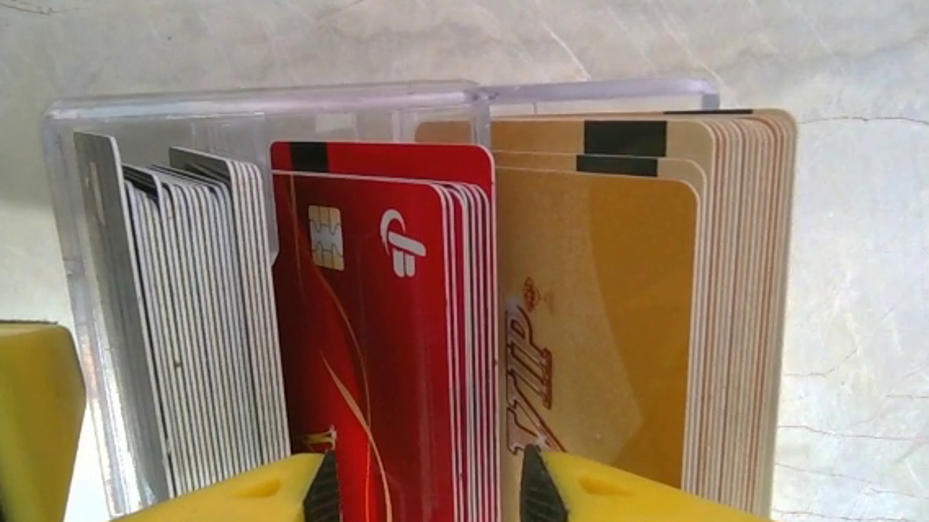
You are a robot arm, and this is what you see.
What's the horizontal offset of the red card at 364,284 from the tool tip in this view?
1.0 cm left
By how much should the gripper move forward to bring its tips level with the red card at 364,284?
roughly 1.8 cm
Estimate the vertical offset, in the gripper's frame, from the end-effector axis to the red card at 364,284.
2.4 cm up
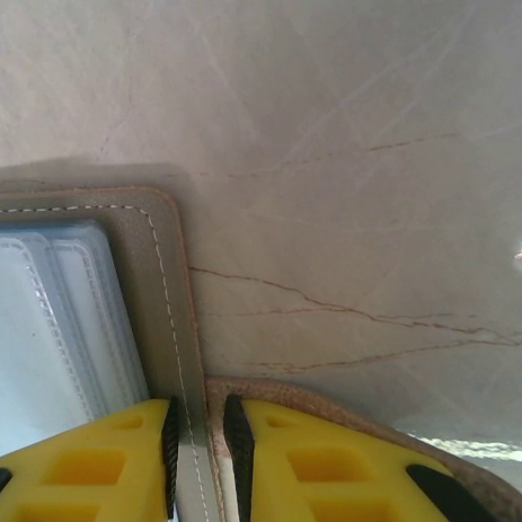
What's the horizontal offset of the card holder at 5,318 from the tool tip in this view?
3.8 cm left
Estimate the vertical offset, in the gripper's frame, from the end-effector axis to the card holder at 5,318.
2.5 cm up
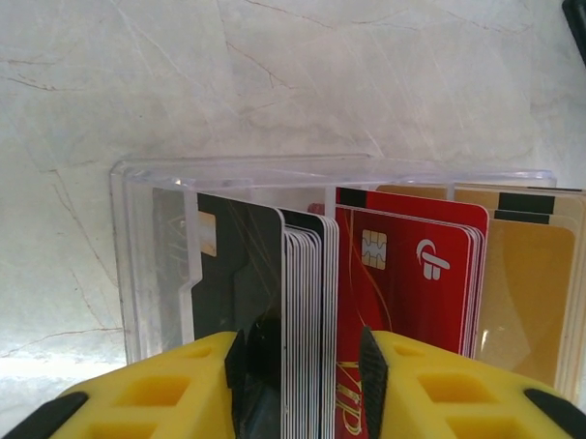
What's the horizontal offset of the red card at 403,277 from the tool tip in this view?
2.8 cm right
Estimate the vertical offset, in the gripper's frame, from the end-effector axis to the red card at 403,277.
0.9 cm up
